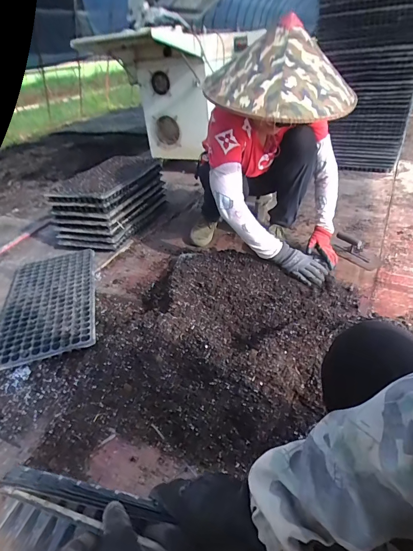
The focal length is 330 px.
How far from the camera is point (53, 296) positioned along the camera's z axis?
1.09 m

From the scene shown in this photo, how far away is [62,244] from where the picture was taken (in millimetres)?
1426

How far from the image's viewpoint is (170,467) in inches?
26.17

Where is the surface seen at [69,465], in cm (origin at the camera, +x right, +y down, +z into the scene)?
(-27.9, 38.7, 67.7)

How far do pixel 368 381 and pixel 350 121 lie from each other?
83.84 inches

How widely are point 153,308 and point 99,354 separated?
0.21m

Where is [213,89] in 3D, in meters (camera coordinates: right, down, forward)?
(0.018, -0.498, 0.892)

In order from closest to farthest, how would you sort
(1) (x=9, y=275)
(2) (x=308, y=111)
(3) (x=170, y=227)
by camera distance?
1. (2) (x=308, y=111)
2. (1) (x=9, y=275)
3. (3) (x=170, y=227)

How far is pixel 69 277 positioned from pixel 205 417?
72.2cm

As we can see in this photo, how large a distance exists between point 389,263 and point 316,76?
2.309 feet

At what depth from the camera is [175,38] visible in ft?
5.59

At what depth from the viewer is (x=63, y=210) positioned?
1.31 m

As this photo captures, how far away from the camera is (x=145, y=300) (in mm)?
1060

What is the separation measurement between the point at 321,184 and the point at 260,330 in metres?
0.65

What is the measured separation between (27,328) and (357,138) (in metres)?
2.15

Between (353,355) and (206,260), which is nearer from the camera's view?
(353,355)

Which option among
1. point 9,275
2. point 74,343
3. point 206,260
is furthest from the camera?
point 9,275

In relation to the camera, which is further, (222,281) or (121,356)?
(222,281)

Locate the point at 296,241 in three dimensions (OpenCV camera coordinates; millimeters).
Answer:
(368, -138, 1356)

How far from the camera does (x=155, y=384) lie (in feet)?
2.52

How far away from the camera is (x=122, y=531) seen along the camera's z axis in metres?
0.32

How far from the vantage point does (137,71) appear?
2084 mm

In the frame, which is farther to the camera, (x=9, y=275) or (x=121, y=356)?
(x=9, y=275)
